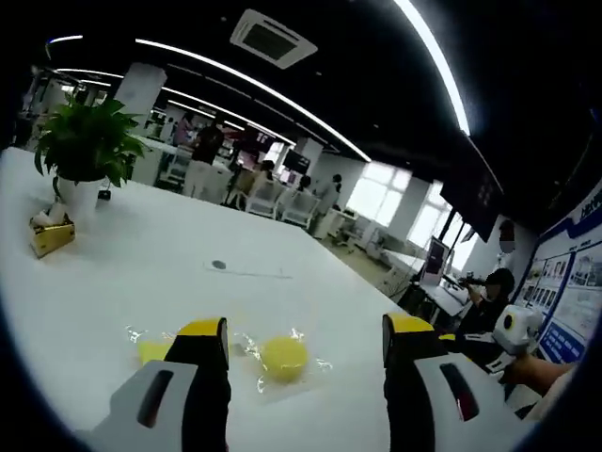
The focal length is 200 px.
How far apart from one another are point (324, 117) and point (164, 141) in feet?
13.359

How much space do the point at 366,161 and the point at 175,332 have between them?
640.6cm

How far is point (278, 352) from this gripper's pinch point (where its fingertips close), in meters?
0.223

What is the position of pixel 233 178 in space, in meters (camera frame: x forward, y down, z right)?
(3.425, -0.872, -1.297)

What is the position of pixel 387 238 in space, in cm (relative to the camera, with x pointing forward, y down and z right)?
(487.5, 32.5, 213.9)

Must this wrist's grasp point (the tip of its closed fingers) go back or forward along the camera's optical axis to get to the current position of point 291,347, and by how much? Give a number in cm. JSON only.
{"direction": "forward", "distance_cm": 17.6}

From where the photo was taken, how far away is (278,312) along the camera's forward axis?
17.41 inches

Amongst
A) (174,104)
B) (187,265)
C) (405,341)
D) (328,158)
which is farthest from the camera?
(328,158)

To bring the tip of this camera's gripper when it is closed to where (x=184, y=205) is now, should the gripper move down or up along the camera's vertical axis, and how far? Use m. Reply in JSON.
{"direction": "up", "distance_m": 0.141}

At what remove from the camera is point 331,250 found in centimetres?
423.0

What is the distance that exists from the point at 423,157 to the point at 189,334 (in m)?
4.707

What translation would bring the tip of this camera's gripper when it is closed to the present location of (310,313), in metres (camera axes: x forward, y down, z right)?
(0.367, 0.178, 0.019)

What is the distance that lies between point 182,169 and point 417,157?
15.177ft

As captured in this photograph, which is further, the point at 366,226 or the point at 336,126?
the point at 366,226

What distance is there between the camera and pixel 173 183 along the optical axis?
246.7cm

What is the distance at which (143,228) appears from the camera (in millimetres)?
451

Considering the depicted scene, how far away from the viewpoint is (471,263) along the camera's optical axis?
3219 millimetres

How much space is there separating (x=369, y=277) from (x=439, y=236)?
9.279ft

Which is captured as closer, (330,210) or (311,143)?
(330,210)

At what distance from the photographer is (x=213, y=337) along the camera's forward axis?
7.6cm

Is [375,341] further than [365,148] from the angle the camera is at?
No

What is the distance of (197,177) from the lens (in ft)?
7.998

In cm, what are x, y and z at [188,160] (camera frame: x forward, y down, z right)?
(244.1, -95.3, -168.8)

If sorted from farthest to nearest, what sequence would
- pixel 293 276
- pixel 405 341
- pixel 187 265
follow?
pixel 293 276 > pixel 187 265 > pixel 405 341

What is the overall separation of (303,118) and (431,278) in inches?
212.56

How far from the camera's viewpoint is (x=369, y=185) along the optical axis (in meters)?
5.733

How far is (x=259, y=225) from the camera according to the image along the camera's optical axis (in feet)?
3.326
